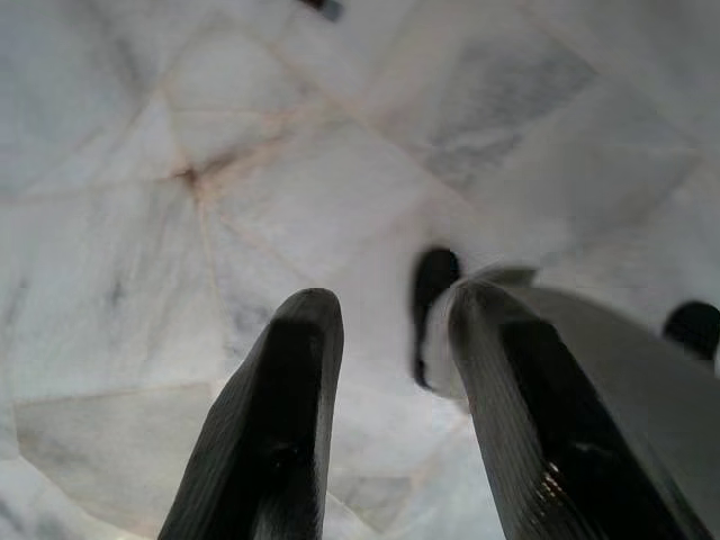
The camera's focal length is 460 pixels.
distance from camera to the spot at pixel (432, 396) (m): 0.665
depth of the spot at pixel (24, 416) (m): 0.745
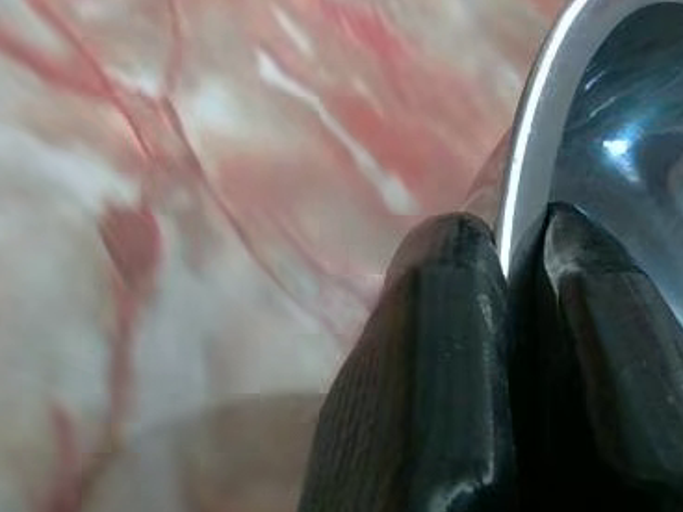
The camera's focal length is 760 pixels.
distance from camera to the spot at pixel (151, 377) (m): 0.169
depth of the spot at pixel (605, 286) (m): 0.073
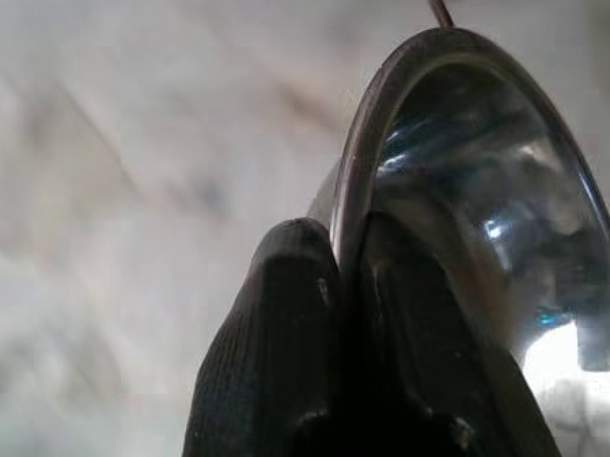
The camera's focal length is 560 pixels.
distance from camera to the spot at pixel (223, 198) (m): 0.872
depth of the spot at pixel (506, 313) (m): 0.205
